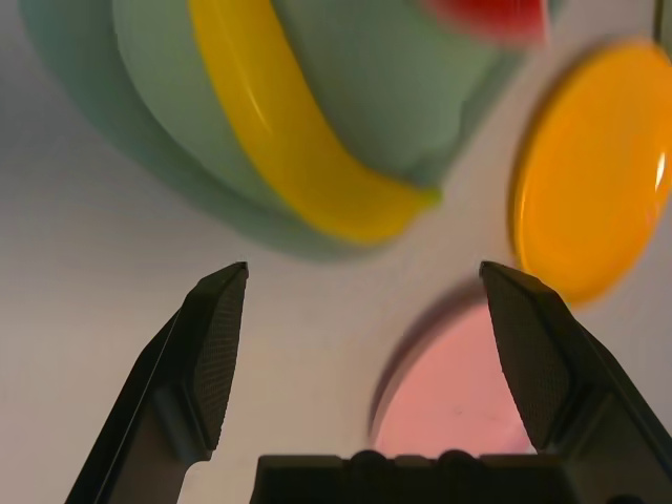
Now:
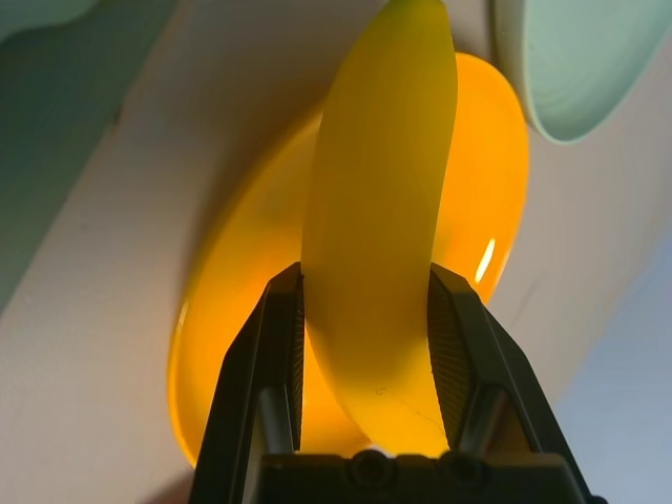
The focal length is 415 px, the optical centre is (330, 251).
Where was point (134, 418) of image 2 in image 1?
[471, 223]
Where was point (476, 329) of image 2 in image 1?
on the gripper
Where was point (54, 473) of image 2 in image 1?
[438, 238]
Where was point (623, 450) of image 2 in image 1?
out of view
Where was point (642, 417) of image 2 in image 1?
out of view
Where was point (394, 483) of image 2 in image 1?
on the gripper
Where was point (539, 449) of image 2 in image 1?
on the gripper
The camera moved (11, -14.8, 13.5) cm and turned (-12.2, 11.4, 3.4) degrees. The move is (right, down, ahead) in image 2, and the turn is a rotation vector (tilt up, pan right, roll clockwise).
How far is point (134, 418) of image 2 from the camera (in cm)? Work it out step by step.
In image 1: (471, 223)
Lens distortion: small
Corrected for the turn = (471, 223) rotated by (12.2, -11.4, -3.4) degrees = (383, 129)
Parallax in y = 129 - 418 = -289 px
Pixels from centre = 129 - 251 = -122 px
Depth = (focal length · move down - pixels from centre · move ahead) / parallax = (415 · (-14.8) - (-122) · 13.5) / (-289) = (-6142 - (-1647)) / (-289) = -4495 / (-289) = 15.6 cm
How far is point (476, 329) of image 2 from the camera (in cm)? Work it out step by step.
In image 1: it moves with the camera, so can't triangulate
Estimated depth ≈ 9.3 cm
